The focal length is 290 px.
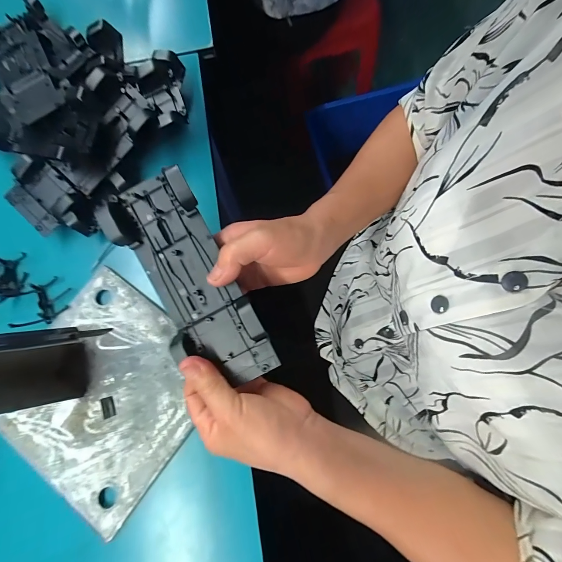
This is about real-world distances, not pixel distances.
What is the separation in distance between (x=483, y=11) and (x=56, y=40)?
6.153 feet

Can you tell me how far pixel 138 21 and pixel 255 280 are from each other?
0.704 m

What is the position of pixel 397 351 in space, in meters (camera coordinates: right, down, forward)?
(0.139, 0.084, 0.344)

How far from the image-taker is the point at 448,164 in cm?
20.5

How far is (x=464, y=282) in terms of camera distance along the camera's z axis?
195 mm

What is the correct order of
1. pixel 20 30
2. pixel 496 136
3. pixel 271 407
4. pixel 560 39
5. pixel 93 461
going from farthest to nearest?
1. pixel 20 30
2. pixel 93 461
3. pixel 271 407
4. pixel 496 136
5. pixel 560 39

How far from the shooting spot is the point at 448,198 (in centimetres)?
20.2

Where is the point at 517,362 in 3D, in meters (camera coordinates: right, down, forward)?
(0.133, 0.046, 0.163)

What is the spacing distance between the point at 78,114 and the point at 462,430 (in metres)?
0.495

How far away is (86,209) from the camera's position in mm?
334

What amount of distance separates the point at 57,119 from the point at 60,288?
0.190 meters

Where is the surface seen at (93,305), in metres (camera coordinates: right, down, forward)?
(-0.211, 0.027, 0.325)

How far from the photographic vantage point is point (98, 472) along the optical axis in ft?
0.942

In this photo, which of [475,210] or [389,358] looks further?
[389,358]

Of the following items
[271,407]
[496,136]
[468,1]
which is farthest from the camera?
[468,1]

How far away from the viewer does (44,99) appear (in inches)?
12.97

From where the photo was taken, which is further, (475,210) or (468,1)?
(468,1)

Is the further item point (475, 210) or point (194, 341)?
point (194, 341)

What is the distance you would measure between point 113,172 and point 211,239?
18.2 cm

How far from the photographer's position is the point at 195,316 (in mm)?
255

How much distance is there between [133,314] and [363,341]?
0.904ft

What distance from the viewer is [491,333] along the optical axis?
176 mm

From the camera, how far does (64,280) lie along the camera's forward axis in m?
0.334
